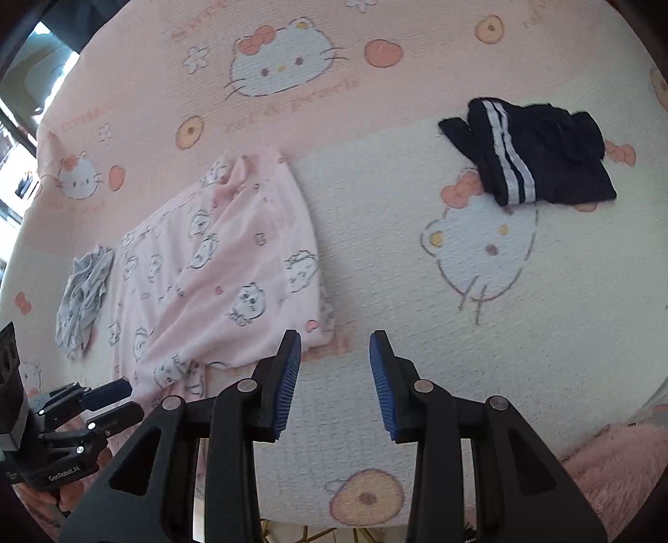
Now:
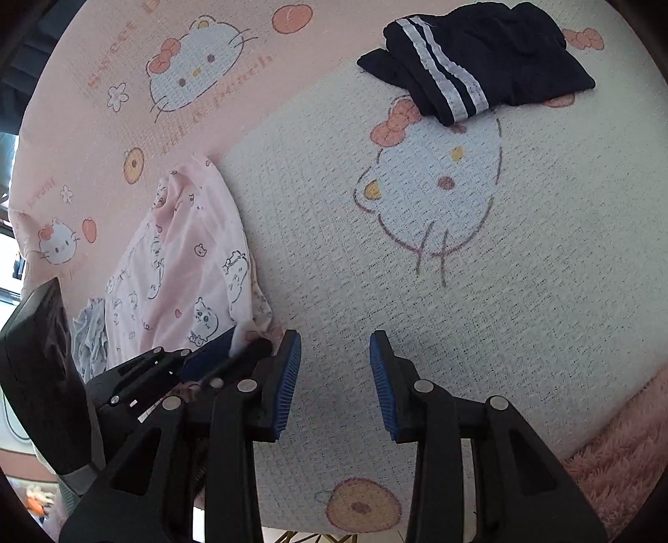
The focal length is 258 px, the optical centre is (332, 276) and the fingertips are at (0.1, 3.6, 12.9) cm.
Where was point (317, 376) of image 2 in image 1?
[360, 375]
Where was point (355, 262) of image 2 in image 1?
[414, 290]
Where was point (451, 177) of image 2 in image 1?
[496, 247]
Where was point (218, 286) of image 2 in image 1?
[275, 277]
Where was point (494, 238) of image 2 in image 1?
[516, 297]
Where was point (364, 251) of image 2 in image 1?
[422, 283]
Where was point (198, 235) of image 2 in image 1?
[261, 224]
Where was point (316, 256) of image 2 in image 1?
[381, 277]
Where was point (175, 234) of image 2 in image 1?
[233, 215]
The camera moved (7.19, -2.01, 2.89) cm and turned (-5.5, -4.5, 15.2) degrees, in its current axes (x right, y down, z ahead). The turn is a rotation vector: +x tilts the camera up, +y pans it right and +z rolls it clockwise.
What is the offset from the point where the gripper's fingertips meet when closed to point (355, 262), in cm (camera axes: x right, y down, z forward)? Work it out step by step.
In image 1: (414, 290)
Lens distortion: small
With the camera's turn undone = (414, 290) rotated by (5.5, 4.5, -15.2) degrees = (435, 240)
Parallax in x = 435 - 355 = 80 px
Pixels from centre = 435 - 332 = 103 px
Depth = (focal length * move right - pixels from centre * move ahead) / parallax = (258 * 7.19 - 103 * 2.89) / 80 = (1855.02 - 297.67) / 80 = 1557.35 / 80 = 19.5 cm
Right of the camera = (x - centre x) * depth / focal length = (355 - 332) * 19.5 / 258 = 1.7 cm
Down from the camera = (y - centre y) * depth / focal length = (262 - 276) * 19.5 / 258 = -1.1 cm
Offset = (right, down, depth) - fingertips = (1.7, -1.1, 19.5) - (0.1, 3.6, 12.9) = (1.6, -4.7, 6.6) cm
Between the fingers? no
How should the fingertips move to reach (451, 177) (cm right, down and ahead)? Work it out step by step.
In image 1: (496, 247)
Lens distortion: too large to triangulate
Depth by eye: about 16.7 cm
Right of the camera: about 8.9 cm
Down from the camera: about -7.4 cm
Offset = (right, down, depth) - fingertips = (8.9, -7.4, 16.7) - (0.1, 3.6, 12.9) = (8.8, -11.0, 3.8) cm
Between the fingers? no
